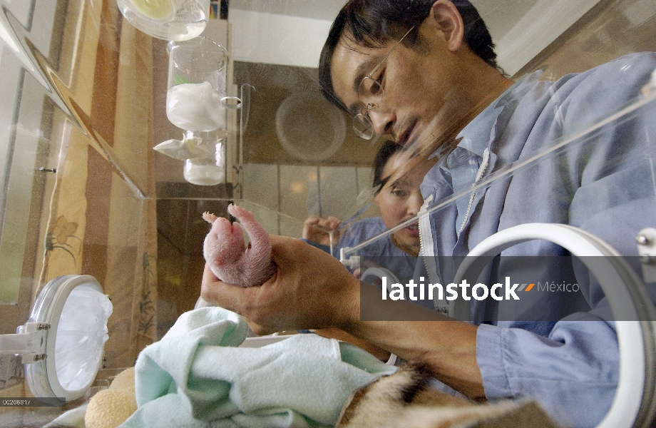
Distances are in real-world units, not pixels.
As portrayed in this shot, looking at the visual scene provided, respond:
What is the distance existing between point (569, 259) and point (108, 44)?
2.30 feet

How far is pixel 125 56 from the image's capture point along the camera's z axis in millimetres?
590

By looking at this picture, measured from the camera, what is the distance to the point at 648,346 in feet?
1.01

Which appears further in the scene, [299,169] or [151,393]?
[299,169]

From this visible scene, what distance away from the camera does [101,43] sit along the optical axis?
576 millimetres

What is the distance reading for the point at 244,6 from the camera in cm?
62

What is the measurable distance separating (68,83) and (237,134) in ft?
0.88

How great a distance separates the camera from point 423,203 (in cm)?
63

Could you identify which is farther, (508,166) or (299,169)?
(299,169)

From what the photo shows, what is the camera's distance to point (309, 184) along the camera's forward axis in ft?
2.08

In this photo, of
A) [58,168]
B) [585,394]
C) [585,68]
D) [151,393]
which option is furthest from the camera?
[58,168]

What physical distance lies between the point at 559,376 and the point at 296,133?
1.64 ft

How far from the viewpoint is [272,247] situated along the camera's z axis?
500mm

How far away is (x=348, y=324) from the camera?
18.5 inches

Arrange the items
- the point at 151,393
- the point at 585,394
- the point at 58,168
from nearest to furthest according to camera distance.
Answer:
1. the point at 585,394
2. the point at 151,393
3. the point at 58,168

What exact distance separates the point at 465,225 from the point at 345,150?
9.7 inches

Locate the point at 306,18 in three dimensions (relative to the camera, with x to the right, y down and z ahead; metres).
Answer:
(-0.04, -0.32, 0.61)

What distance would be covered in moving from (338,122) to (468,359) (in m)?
0.43

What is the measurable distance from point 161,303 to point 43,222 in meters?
0.22

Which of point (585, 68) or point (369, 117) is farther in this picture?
point (369, 117)

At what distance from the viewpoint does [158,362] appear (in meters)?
0.39

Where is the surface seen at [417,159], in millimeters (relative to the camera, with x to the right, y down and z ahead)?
(157, -96, 654)

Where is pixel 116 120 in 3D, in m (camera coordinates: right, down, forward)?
(-0.35, -0.15, 0.62)
